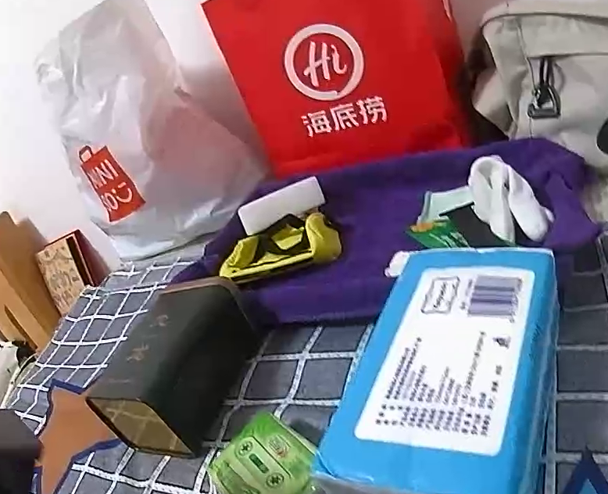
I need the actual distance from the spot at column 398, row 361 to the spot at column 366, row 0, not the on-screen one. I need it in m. 0.361 m
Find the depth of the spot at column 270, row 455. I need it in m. 0.241 m
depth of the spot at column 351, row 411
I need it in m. 0.205 m
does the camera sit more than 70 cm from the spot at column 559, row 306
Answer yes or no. no
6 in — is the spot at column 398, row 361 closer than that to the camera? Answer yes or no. no
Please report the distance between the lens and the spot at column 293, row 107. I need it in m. 0.522 m
